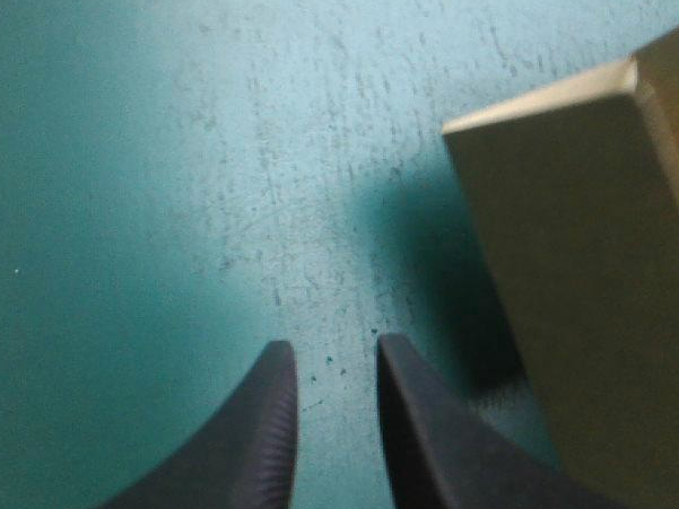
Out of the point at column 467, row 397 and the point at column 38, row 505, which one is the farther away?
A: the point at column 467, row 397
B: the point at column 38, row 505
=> A
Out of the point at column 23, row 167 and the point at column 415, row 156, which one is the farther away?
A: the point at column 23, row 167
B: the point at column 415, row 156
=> B
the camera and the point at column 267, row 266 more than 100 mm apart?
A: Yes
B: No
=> A
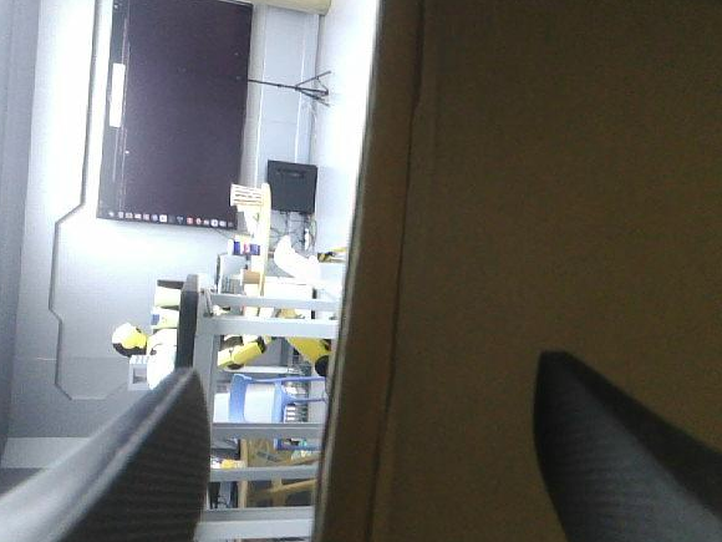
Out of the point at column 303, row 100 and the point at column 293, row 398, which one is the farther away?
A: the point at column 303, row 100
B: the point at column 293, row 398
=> A
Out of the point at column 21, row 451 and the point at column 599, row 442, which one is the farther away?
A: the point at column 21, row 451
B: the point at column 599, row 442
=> A
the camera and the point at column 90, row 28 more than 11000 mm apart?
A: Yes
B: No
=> B
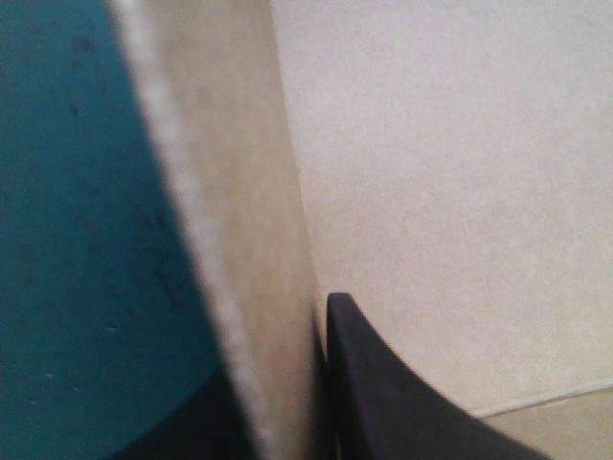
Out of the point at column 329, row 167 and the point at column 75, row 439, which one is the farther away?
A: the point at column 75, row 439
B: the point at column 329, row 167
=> A
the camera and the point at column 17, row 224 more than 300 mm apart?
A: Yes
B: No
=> B
